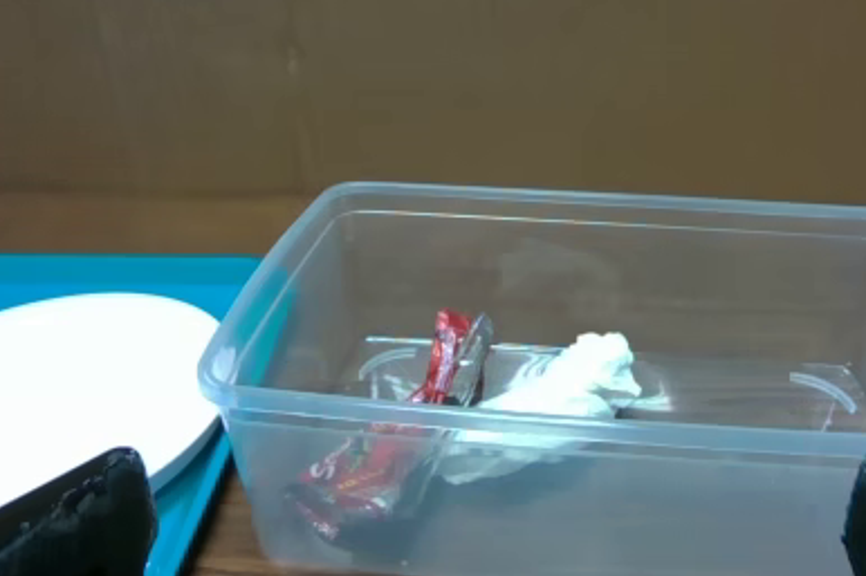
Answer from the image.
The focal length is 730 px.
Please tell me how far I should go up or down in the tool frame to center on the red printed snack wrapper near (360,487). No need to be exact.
Down: 5 inches

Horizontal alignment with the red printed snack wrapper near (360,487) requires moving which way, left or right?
Left

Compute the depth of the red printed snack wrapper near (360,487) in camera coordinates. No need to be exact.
~11 inches

